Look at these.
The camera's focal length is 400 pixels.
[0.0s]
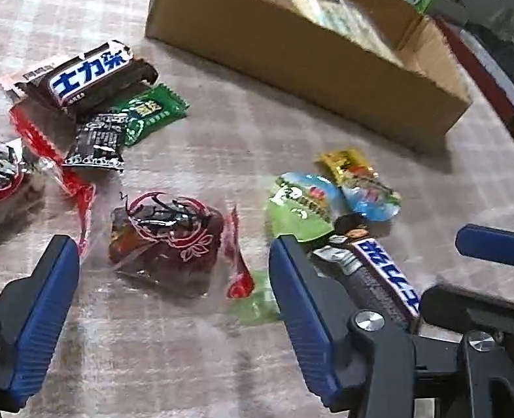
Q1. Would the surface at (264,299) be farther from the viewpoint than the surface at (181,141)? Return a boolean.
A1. false

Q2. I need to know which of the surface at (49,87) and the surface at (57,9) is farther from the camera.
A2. the surface at (57,9)

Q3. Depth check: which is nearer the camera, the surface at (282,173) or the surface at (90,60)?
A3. the surface at (90,60)

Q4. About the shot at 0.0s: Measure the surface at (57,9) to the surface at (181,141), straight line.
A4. 14 cm

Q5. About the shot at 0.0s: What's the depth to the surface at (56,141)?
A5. 18 cm

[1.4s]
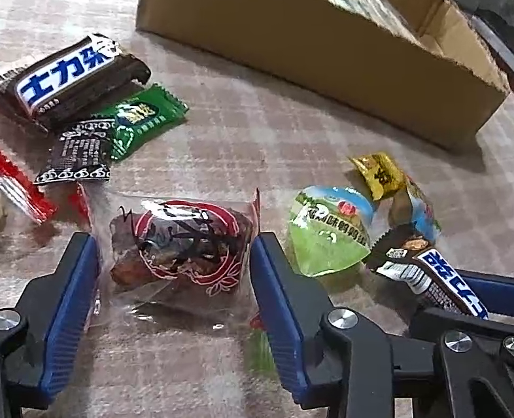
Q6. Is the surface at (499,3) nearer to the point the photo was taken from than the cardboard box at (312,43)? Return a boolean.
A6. false

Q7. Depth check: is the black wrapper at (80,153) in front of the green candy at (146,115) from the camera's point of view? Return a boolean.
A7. true

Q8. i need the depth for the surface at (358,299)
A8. 17 cm

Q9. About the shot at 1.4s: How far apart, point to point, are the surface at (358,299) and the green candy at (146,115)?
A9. 13 cm

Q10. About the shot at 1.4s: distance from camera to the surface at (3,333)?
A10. 7 cm

